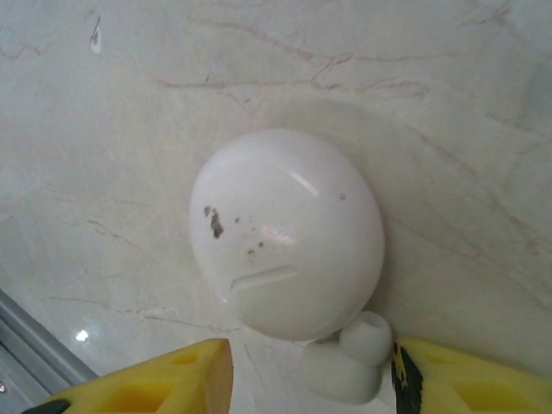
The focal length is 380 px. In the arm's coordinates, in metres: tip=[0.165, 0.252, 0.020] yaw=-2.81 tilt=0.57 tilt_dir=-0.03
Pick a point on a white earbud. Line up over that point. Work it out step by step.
White earbud: at (288, 236)
Going straight down, the gripper lands at: (317, 352)
Gap right in the image ≈ 0.001 m
Gap up in the image ≈ 0.034 m
Image right, in the arm's axes = (cos(yaw), sin(yaw)) = (cos(-2.81), sin(-2.81)) = (-0.946, -0.326)
Image up, in the arm's axes = (-sin(yaw), cos(yaw)) = (0.326, -0.946)
Move = gap right × image right + gap up × image up = 0.001 × (-0.946, -0.326) + 0.034 × (0.326, -0.946) = (0.010, -0.032) m
Target = tip + move = (0.165, 0.252) + (0.010, -0.032) = (0.175, 0.220) m
Length of the move = √(0.010² + (-0.032)²) = 0.034 m
Lined up before moving (within 0.02 m)? 0.034 ≥ 0.02, so no
